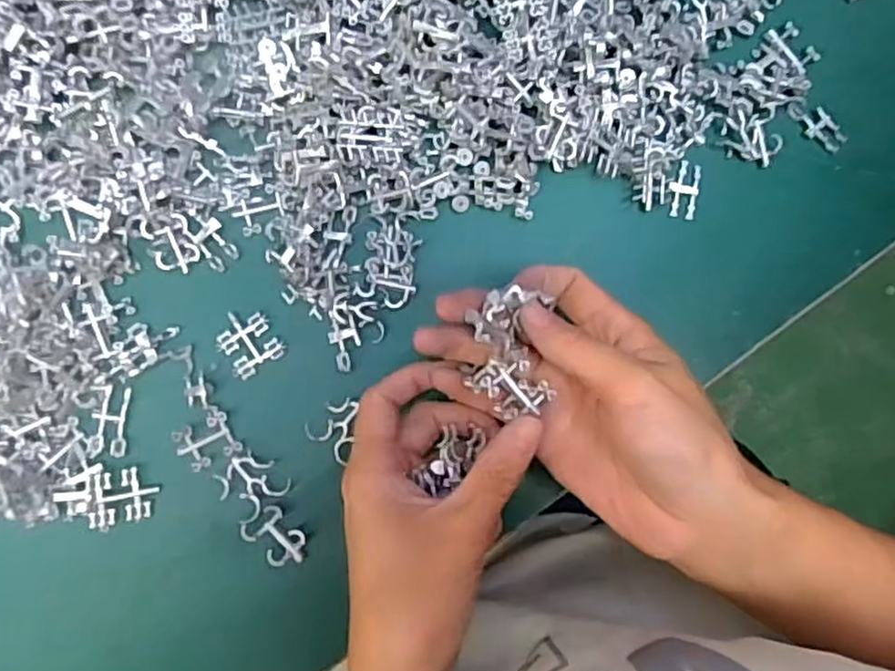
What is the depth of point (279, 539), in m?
0.330
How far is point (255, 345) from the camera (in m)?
0.343
